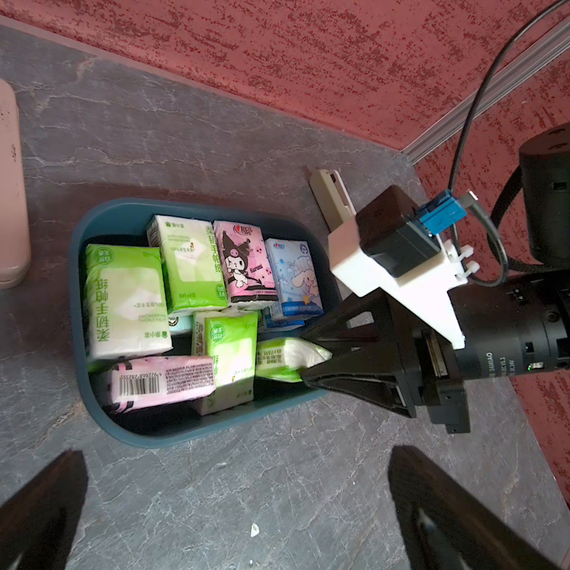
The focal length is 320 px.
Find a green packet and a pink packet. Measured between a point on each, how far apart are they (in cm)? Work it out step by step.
Green packet: pixel (288, 355), depth ≈ 25.4 cm
Pink packet: pixel (247, 274), depth ≈ 28.1 cm
Gap in the image plane ≈ 6.8 cm
Depth gap = 28.1 - 25.4 = 2.7 cm
Distance = sqrt(gap in the image plane^2 + depth gap^2) = sqrt(6.8^2 + 2.7^2) = 7.3 cm
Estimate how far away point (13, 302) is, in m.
0.23
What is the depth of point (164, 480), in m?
0.24
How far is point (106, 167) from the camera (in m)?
0.32
